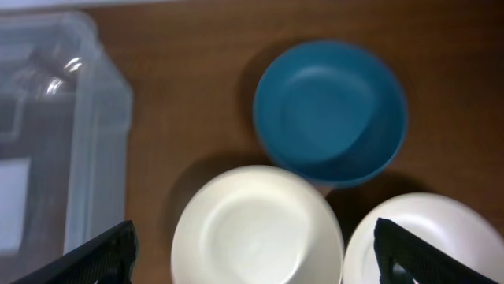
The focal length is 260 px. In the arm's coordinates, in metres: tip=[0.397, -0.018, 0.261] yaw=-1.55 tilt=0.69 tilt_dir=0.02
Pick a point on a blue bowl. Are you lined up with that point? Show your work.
Blue bowl: pixel (331, 117)
Where the gripper would land if lowered vertically: (250, 216)
Gap right in the picture ≈ 0.122 m
Gap up in the picture ≈ 0.144 m
Picture right, in the arm's axes = (cos(yaw), sin(yaw)) = (cos(-1.55), sin(-1.55)) = (0.021, -1.000)
Picture up, in the arm's axes = (-sin(yaw), cos(yaw)) = (1.000, 0.021)
Move = gap right · picture right + gap up · picture up = 0.122 · (0.021, -1.000) + 0.144 · (1.000, 0.021) = (0.147, -0.119) m
Goal = tip + move = (0.397, -0.018) + (0.147, -0.119) = (0.544, -0.137) m
Length of the move = √(0.147² + (-0.119)²) = 0.189 m
Lined up (within 0.02 m)? 0.189 ≥ 0.02, so no
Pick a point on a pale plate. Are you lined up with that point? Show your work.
Pale plate: pixel (257, 237)
Where the gripper would land if lowered vertically: (250, 216)
Gap right in the picture ≈ 0.010 m
Gap up in the picture ≈ -0.026 m
Picture right, in the arm's axes = (cos(yaw), sin(yaw)) = (cos(-1.55), sin(-1.55)) = (0.021, -1.000)
Picture up, in the arm's axes = (-sin(yaw), cos(yaw)) = (1.000, 0.021)
Move = gap right · picture right + gap up · picture up = 0.010 · (0.021, -1.000) + (-0.026) · (1.000, 0.021) = (-0.026, -0.011) m
Goal = tip + move = (0.397, -0.018) + (-0.026, -0.011) = (0.371, -0.029) m
Length of the move = √((-0.026)² + (-0.011)²) = 0.028 m
Lined up (within 0.02 m)? 0.028 ≥ 0.02, so no
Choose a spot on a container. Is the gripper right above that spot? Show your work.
Container: pixel (65, 91)
Where the gripper would land if lowered vertically: (250, 216)
Gap right in the picture ≈ -0.293 m
Gap up in the picture ≈ 0.188 m
Picture right, in the arm's axes = (cos(yaw), sin(yaw)) = (cos(-1.55), sin(-1.55)) = (0.021, -1.000)
Picture up, in the arm's axes = (-sin(yaw), cos(yaw)) = (1.000, 0.021)
Move = gap right · picture right + gap up · picture up = -0.293 · (0.021, -1.000) + 0.188 · (1.000, 0.021) = (0.182, 0.297) m
Goal = tip + move = (0.397, -0.018) + (0.182, 0.297) = (0.579, 0.279) m
Length of the move = √(0.182² + 0.297²) = 0.348 m
Lined up (within 0.02 m)? 0.348 ≥ 0.02, so no
